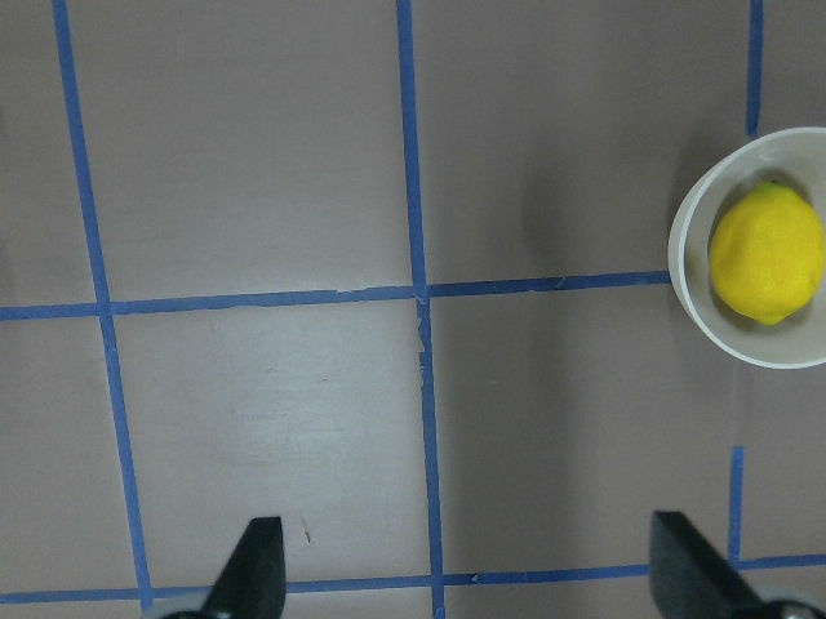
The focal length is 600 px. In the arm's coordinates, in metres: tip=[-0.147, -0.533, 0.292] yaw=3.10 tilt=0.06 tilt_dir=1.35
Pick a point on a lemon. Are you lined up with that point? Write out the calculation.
Lemon: pixel (767, 241)
Spot straight below the gripper: (437, 323)
Error right in the picture ≈ 0.211 m
Error up in the picture ≈ 0.063 m
Picture right, in the arm's axes = (cos(yaw), sin(yaw)) = (cos(3.10), sin(3.10)) = (-0.999, 0.042)
Picture up, in the arm's axes = (-sin(yaw), cos(yaw)) = (-0.042, -0.999)
Move = error right × picture right + error up × picture up = 0.211 × (-0.999, 0.042) + 0.063 × (-0.042, -0.999) = (-0.213, -0.054) m
Goal = tip + move = (-0.147, -0.533) + (-0.213, -0.054) = (-0.360, -0.587) m
Distance to move = √((-0.213)² + (-0.054)²) = 0.220 m
Lined up (within 0.02 m)? 0.220 ≥ 0.02, so no
